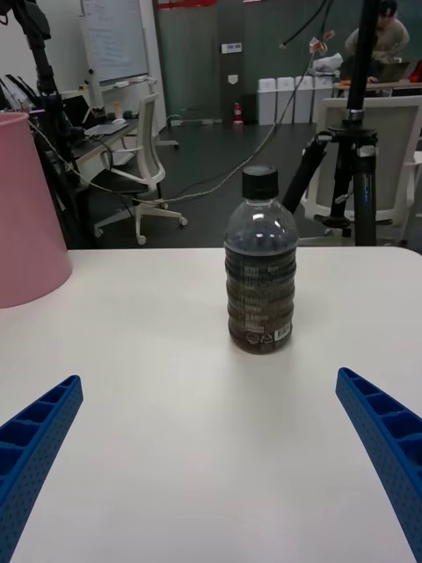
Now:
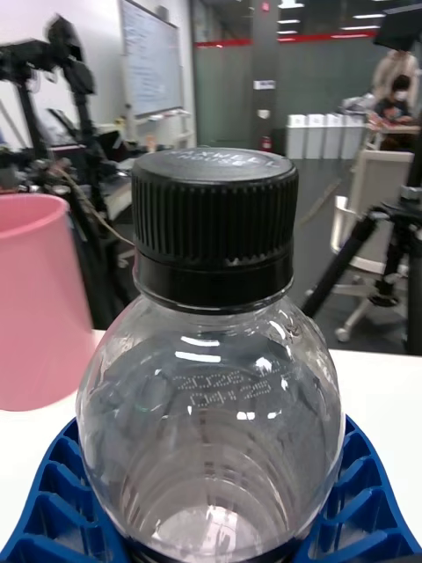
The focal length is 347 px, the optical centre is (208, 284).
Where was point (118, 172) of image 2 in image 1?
[86, 137]
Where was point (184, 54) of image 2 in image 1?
[146, 17]
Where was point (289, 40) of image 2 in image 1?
out of view
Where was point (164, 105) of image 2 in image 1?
[129, 71]
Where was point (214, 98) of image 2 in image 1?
[182, 65]
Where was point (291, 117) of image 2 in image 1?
[261, 81]
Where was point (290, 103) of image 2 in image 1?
[259, 66]
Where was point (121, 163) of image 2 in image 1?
[89, 129]
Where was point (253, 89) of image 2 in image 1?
[221, 53]
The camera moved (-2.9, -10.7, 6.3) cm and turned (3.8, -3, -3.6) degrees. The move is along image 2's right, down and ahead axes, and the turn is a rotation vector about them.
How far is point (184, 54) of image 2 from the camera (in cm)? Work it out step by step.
In image 1: (146, 17)
Lens distortion: too large to triangulate
Depth by eye ≈ 528.6 cm
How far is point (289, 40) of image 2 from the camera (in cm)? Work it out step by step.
In image 1: out of view, so can't triangulate
Depth by eye ≈ 524.7 cm
